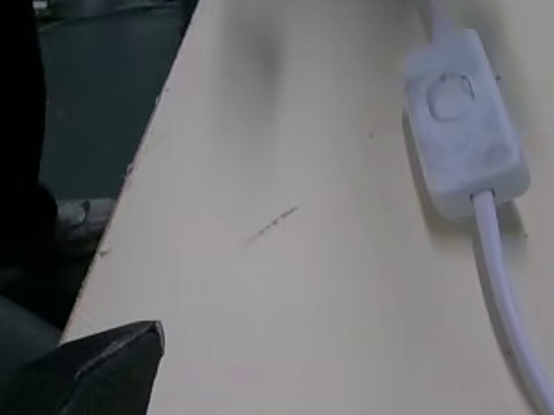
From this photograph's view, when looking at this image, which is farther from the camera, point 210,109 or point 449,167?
point 210,109

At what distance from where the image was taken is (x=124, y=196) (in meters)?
0.220

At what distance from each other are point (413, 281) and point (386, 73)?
3.76 inches

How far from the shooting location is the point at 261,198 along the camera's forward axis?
218 mm

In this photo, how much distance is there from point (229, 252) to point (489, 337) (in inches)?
2.96

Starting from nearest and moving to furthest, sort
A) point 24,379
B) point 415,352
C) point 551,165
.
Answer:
point 24,379
point 415,352
point 551,165

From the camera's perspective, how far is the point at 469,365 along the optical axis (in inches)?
6.78

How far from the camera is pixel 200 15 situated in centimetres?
28.8

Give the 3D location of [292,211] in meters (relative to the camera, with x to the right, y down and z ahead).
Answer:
(0.005, 0.001, 0.214)

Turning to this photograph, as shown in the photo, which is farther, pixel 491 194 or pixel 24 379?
pixel 491 194

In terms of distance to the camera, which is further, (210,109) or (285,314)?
(210,109)

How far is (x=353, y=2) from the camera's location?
0.293 m

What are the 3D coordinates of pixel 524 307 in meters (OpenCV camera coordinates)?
(0.066, 0.026, 0.184)

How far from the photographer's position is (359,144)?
9.21 inches

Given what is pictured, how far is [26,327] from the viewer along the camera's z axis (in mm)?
402

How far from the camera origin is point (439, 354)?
0.574ft

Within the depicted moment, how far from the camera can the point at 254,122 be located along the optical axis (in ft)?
0.796

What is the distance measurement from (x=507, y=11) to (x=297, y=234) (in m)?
0.145

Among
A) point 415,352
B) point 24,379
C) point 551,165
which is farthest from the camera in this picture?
point 551,165

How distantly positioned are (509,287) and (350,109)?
89mm

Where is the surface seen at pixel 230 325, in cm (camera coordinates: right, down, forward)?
(-1.2, 3.1, 18.4)
